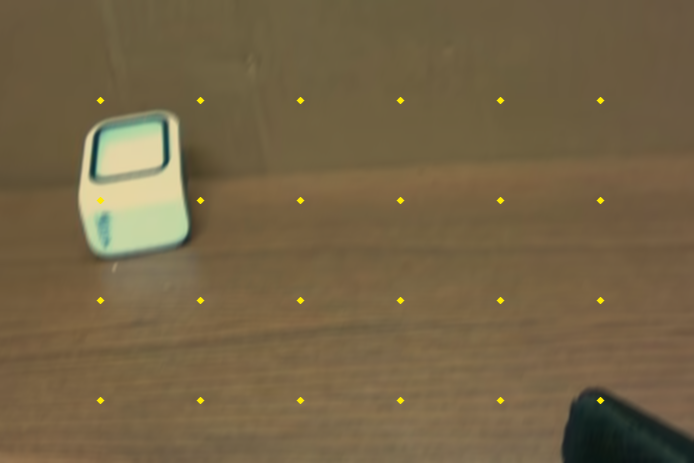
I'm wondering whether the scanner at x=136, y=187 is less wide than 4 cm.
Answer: no
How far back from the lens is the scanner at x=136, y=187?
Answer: 53.9 cm
